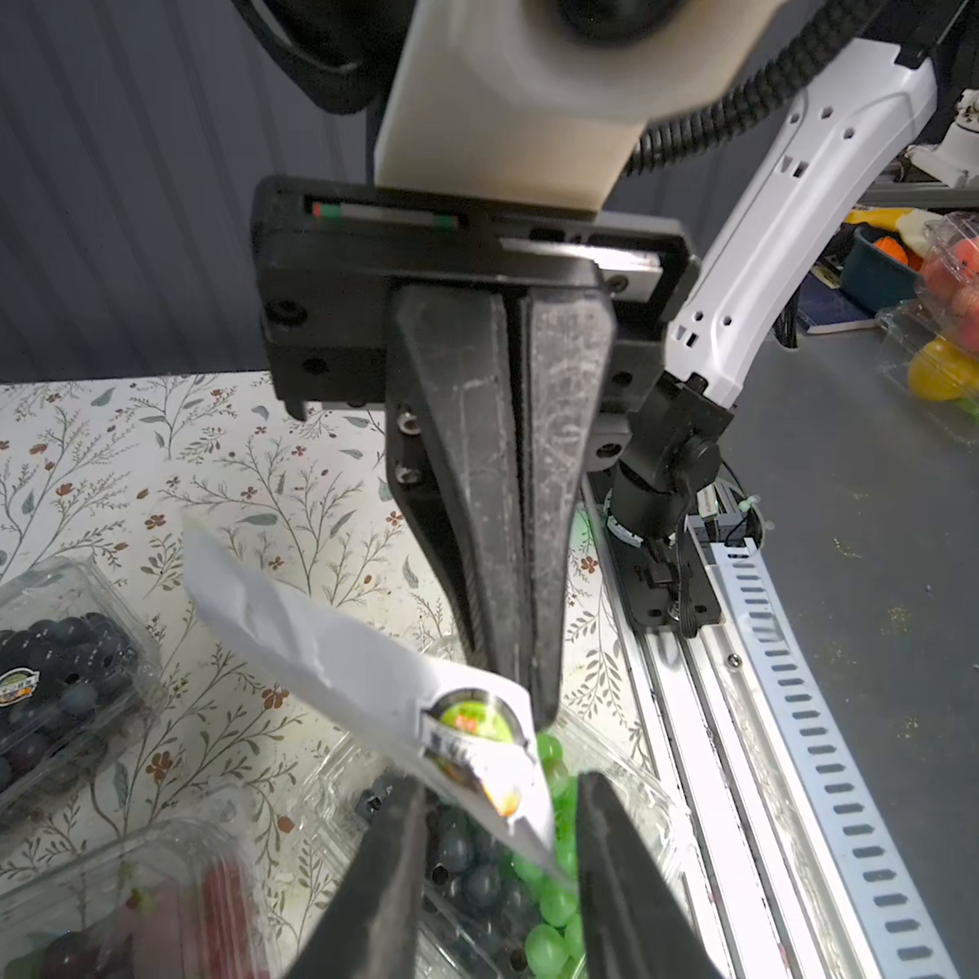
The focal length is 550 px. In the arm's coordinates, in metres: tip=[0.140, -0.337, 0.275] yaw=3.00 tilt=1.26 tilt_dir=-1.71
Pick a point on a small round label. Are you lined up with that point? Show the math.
Small round label: pixel (15, 684)
Spot straight below the gripper: (496, 798)
Offset right in the image ≈ -0.278 m
Offset up in the image ≈ 0.118 m
Image right, in the arm's axes = (cos(yaw), sin(yaw)) = (cos(3.00), sin(3.00)) = (-0.990, 0.141)
Image up, in the arm's axes = (-sin(yaw), cos(yaw)) = (-0.141, -0.990)
Move = offset right × image right + offset up × image up = -0.278 × (-0.990, 0.141) + 0.118 × (-0.141, -0.990) = (0.259, -0.156) m
Goal = tip + move = (0.140, -0.337) + (0.259, -0.156) = (0.399, -0.493) m
Length of the move = √(0.259² + (-0.156)²) = 0.302 m
Lined up (within 0.02 m)? 0.302 ≥ 0.02, so no
